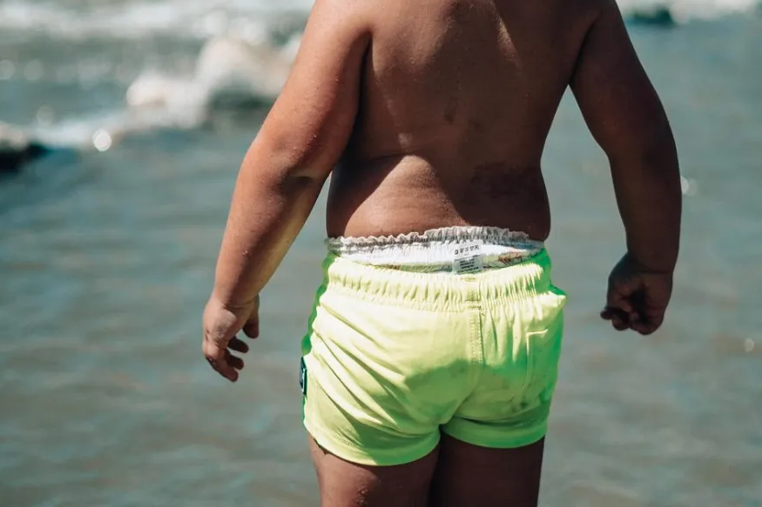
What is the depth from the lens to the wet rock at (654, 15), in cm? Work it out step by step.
Opposite edges: (628, 19), (674, 19)
Actual size across the line of sight ~ 25.2 cm
Size in pixels = 674 - 628 = 46 px
Focal length ~ 1250 px
Depth = focal length * actual size / size in pixels = 1250 * 25.2 / 46 = 684.8 cm
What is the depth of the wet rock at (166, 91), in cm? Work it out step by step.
Opposite edges: (126, 90), (199, 90)
Actual size across the line of sight ~ 30.8 cm
Size in pixels = 199 - 126 = 73 px
Depth = focal length * actual size / size in pixels = 1250 * 30.8 / 73 = 527.4 cm
